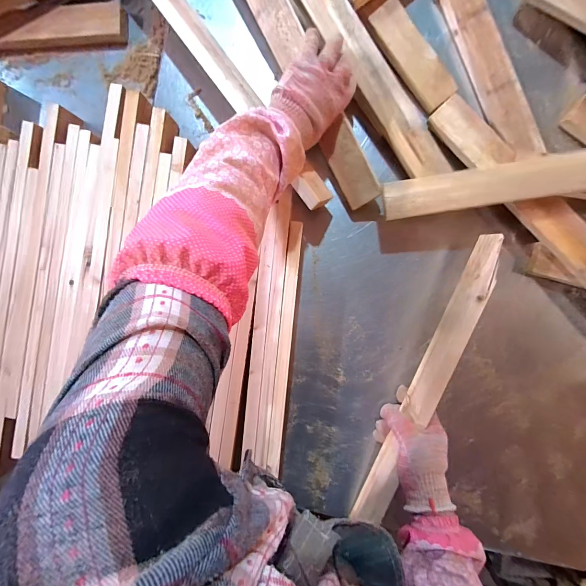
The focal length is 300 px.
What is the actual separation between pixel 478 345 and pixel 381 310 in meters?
0.167

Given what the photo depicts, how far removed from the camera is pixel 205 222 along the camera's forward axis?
0.236 metres

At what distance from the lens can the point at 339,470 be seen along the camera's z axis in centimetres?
49.6

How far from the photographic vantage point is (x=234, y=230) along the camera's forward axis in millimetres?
249

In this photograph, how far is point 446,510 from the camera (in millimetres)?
375

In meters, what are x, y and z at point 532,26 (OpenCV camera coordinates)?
(0.368, -0.409, 0.461)

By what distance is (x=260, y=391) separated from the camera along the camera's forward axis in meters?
0.442

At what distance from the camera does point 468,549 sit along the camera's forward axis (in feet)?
1.140

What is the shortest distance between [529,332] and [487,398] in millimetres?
122

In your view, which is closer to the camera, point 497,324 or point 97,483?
point 97,483

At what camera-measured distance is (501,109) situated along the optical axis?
0.452 m

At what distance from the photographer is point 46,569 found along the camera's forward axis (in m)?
0.111

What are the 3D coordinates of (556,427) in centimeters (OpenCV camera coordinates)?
(41.7, 21.3, 47.5)

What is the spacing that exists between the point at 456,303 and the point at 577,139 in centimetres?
32.4

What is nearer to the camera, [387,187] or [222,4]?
[387,187]

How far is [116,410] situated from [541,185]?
533 mm

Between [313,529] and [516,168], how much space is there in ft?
1.583

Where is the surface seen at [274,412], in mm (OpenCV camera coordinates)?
(-28, 176, 442)

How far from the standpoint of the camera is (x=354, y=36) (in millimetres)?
429

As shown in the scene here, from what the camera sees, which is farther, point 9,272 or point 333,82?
point 9,272

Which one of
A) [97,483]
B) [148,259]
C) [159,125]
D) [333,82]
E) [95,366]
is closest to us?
[97,483]

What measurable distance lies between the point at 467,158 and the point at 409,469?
0.445m

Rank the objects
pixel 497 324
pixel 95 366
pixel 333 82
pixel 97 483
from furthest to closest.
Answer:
pixel 497 324
pixel 333 82
pixel 95 366
pixel 97 483
